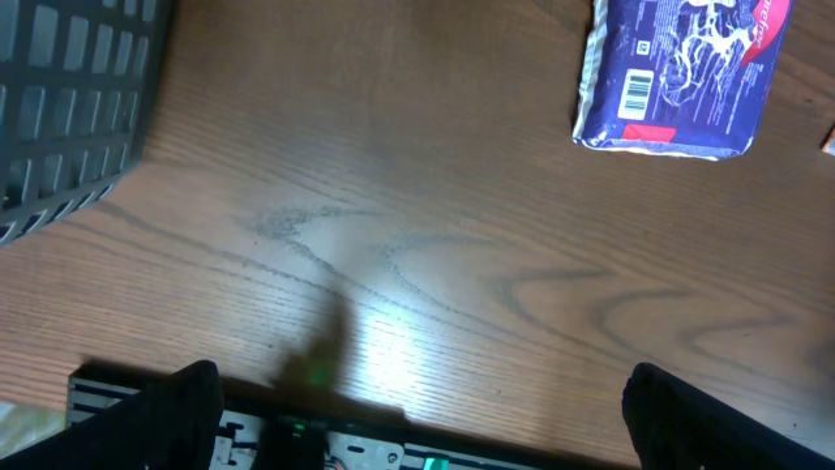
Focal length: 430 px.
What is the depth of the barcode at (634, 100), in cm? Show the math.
Real size ≈ 3.3 cm
Endpoints: (631, 119), (641, 70)
Size in pixels = √((641 - 631)² + (119 - 70)²) = 50 px
Depth = focal length · real size / size in pixels = 430 · 3.3 / 50 = 28.4 cm
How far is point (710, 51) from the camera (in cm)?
28.7
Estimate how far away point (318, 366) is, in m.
0.39
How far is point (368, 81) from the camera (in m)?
0.33
